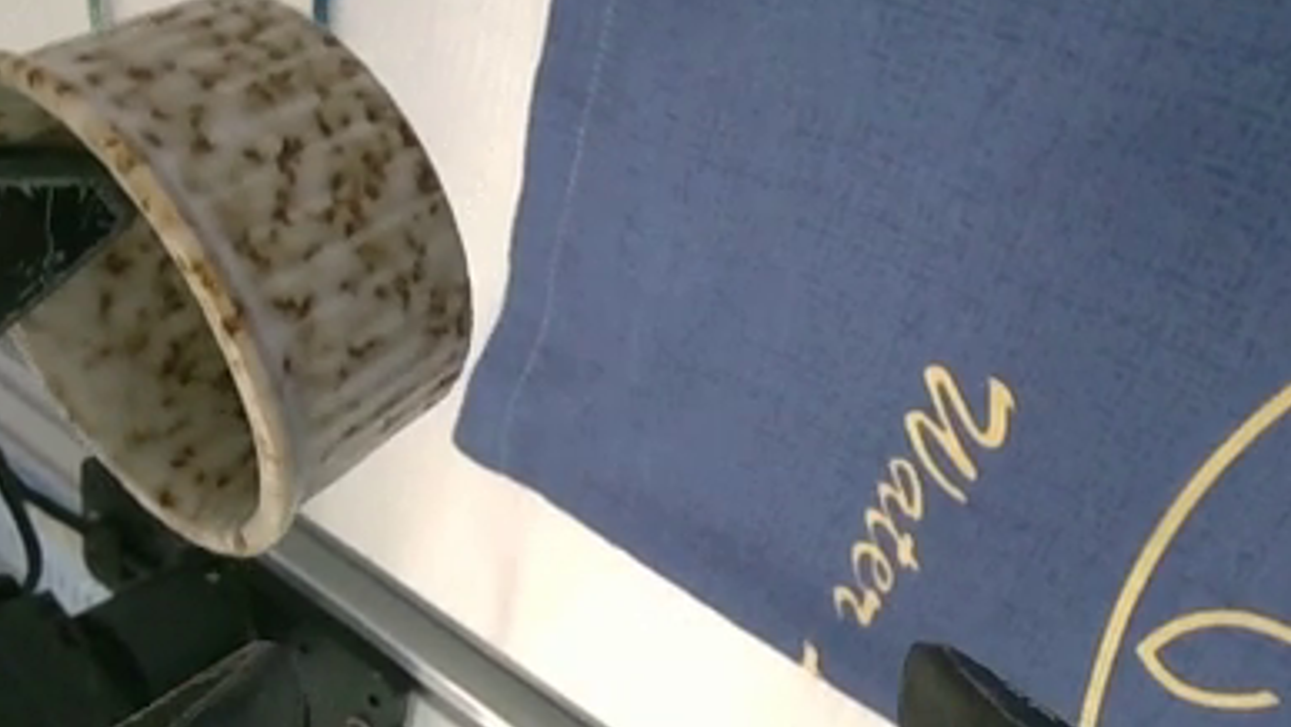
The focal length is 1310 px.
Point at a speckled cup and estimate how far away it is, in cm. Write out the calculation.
Pixel: (278, 318)
Endpoints: (142, 17), (312, 491)
Size in pixels = √((312 − 142)² + (491 − 17)²) = 504 px
Physical size ≈ 6.4 cm
Depth = focal length × physical size / size in pixels = 1310 × 6.4 / 504 = 16.6 cm
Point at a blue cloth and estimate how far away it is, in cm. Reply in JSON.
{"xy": [1109, 235], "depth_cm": 29.5}
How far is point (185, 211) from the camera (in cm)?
14.7
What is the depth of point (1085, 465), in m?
0.320
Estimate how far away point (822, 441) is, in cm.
36.3
